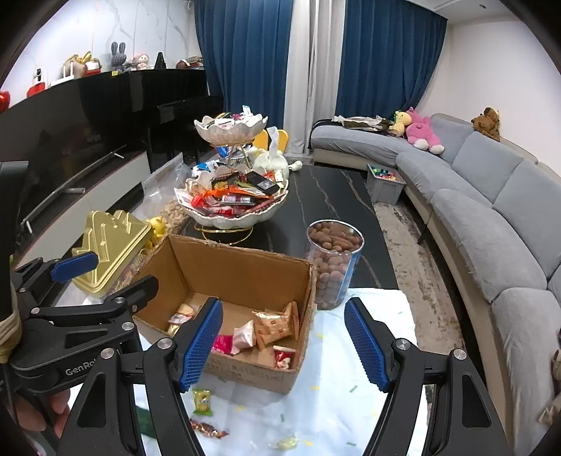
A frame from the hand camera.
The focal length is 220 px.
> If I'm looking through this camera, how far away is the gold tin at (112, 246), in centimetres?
31.2 cm
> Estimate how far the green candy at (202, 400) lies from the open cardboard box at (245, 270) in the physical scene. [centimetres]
21.2 cm
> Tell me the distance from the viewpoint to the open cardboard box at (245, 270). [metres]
0.312 m
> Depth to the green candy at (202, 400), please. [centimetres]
23.5 cm
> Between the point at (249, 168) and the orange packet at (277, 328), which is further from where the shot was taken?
The point at (249, 168)
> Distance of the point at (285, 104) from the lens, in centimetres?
207.5 cm
